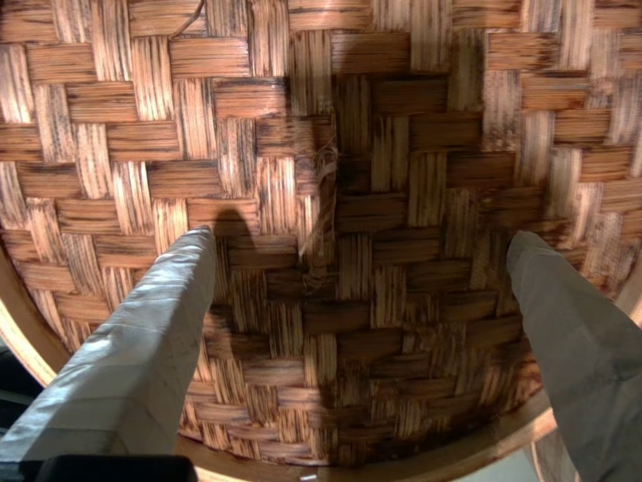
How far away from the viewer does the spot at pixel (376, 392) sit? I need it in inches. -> 7.3 inches
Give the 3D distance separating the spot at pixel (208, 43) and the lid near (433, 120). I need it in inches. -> 3.1 inches
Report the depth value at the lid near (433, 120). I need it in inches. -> 5.8 inches
